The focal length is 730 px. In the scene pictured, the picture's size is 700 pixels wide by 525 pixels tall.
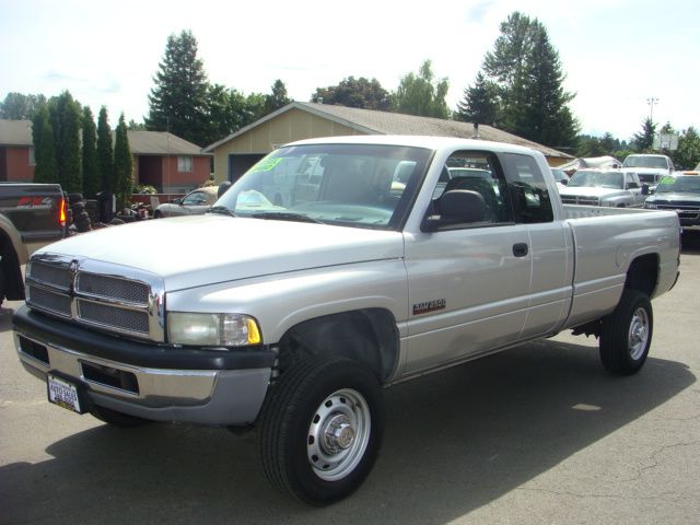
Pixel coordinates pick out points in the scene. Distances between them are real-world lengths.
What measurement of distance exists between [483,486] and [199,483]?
1.64 metres

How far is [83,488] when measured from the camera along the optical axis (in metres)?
4.09

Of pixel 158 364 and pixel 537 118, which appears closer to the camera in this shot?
pixel 158 364

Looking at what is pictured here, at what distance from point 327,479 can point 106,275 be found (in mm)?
1559

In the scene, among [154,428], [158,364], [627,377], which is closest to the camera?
[158,364]

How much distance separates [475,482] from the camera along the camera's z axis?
14.1ft

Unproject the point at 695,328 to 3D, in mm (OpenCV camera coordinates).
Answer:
(4145, 795, 8797)

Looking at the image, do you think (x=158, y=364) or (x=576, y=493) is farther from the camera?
(x=576, y=493)

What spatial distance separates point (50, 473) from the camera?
4.30 m

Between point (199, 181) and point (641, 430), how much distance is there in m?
52.0

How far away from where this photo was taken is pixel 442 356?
4.62m

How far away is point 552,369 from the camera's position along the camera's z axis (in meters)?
6.93

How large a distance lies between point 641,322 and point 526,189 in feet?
7.04

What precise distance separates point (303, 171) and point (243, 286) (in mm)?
1669

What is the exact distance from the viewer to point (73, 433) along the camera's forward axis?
4.94m

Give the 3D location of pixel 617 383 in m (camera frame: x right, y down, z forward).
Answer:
(2.35, 1.06, 6.44)

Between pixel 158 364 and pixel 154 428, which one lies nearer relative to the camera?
pixel 158 364

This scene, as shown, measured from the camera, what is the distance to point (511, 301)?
5.02 metres

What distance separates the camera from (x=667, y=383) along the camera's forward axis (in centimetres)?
646

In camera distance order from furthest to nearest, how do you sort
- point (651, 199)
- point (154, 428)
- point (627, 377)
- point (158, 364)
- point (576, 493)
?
point (651, 199), point (627, 377), point (154, 428), point (576, 493), point (158, 364)

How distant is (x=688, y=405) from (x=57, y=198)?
7.37 meters

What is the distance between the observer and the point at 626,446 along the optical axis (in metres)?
4.89

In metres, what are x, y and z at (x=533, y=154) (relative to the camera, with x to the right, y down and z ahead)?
(1.42, -0.84, 5.69)
